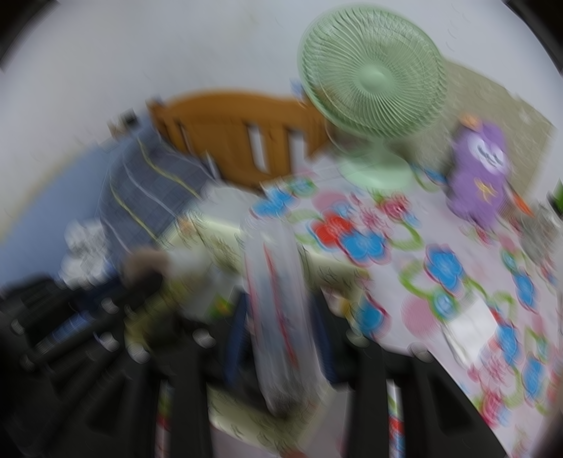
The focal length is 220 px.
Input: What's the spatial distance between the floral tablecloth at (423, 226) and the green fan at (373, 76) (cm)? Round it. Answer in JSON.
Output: {"estimate_cm": 25}
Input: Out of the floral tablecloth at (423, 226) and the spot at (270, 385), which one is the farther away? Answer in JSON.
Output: {"estimate": "floral tablecloth at (423, 226)"}
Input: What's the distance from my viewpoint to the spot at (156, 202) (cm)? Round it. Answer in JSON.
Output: {"estimate_cm": 70}
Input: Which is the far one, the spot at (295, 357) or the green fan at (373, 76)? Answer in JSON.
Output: {"estimate": "green fan at (373, 76)"}
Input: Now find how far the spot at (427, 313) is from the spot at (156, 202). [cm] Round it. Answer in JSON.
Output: {"estimate_cm": 83}
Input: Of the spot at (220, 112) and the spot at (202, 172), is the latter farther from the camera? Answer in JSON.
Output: {"estimate": true}
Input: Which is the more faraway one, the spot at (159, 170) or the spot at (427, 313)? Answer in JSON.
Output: {"estimate": "spot at (159, 170)"}
